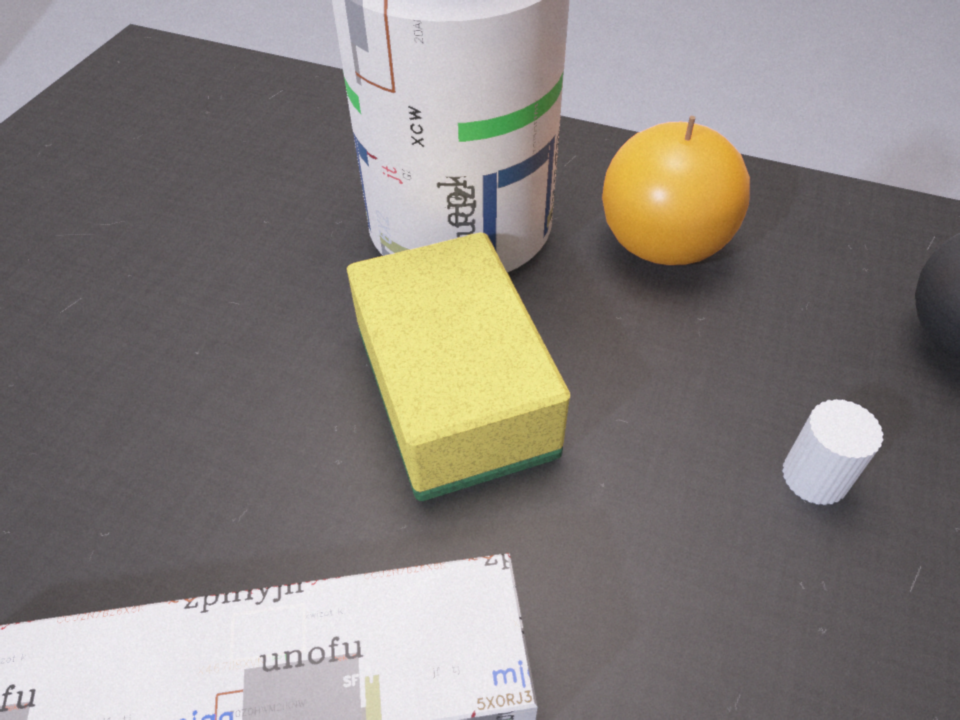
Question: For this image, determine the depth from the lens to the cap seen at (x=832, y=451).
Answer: 25.5 cm

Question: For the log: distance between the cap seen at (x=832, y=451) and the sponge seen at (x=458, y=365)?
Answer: 12.7 cm

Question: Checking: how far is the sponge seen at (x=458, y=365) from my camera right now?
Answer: 26.9 cm

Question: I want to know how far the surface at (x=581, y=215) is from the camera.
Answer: 37.7 cm

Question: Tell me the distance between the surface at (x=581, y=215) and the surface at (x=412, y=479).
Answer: 17.0 cm

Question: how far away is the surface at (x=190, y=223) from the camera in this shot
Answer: 37.6 cm

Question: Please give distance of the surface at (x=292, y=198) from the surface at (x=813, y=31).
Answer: 178.1 cm

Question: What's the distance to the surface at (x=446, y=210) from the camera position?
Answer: 31.0 cm

